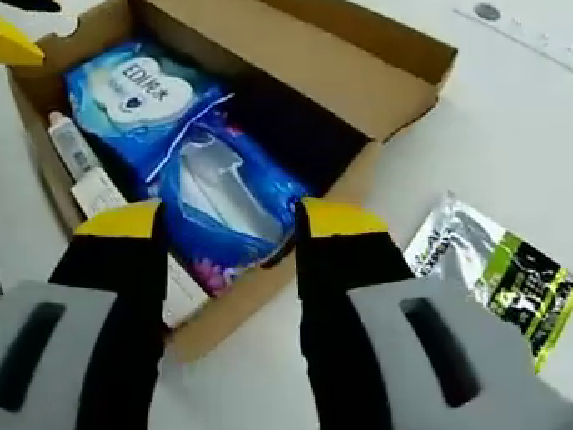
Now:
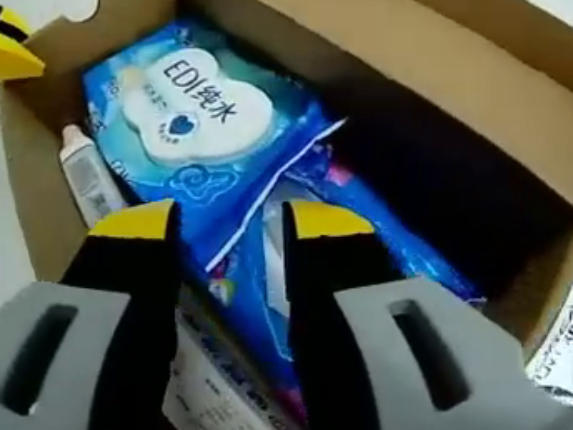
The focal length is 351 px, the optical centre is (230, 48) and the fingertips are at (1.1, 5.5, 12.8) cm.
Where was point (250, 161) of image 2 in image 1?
[175, 121]
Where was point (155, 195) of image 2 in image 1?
[116, 142]
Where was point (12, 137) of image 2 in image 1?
[21, 108]
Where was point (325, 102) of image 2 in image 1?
[223, 85]
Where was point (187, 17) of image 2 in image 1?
[140, 35]
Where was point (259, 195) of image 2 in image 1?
[177, 137]
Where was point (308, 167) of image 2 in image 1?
[210, 124]
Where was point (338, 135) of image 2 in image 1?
[230, 104]
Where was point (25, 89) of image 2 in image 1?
[23, 78]
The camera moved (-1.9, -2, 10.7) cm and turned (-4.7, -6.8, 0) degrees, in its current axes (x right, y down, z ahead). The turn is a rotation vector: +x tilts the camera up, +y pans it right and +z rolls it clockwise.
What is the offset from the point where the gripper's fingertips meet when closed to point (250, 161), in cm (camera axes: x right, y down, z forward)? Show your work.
Same point in image 1: (175, 121)
Lens distortion: small
Without the rotation = (175, 121) rotated by (4.7, 6.8, 0) degrees = (218, 91)
Parallax in y = 91 - 161 = -70 px
Pixels from centre = 91 - 48 = 43 px
Depth = (focal length · move down - pixels from centre · move ahead) / parallax = (351 · (-2) - 43 · 10.7) / (-70) = (-702 - 460.1) / (-70) = -1162.1 / (-70) = 16.6 cm
Right of the camera ≈ 1.0 cm
Down from the camera ≈ 5.5 cm
From the fingertips = (right, down, depth) - fingertips = (1.0, 5.5, 16.6) - (1.1, 5.5, 12.8) = (-0.1, 0.0, 3.8) cm
Would closing now pinch that exact spot? no
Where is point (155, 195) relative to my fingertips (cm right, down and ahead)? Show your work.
Same point in image 1: (116, 142)
Lens distortion: significant, but it mostly cancels in the depth
Without the rotation = (116, 142) rotated by (4.7, 6.8, 0) degrees = (162, 109)
Parallax in y = 109 - 195 = -86 px
Pixels from centre = 109 - 48 = 61 px
Depth = (focal length · move down - pixels from centre · move ahead) / parallax = (351 · (-2) - 61 · 10.7) / (-86) = (-702 - 652.7) / (-86) = -1354.7 / (-86) = 15.8 cm
Right of the camera ≈ -3.6 cm
Down from the camera ≈ 7.2 cm
From the fingertips = (right, down, depth) - fingertips = (-3.6, 7.2, 15.8) - (1.1, 5.5, 12.8) = (-4.7, 1.7, 3.0) cm
Would closing now pinch that exact spot? no
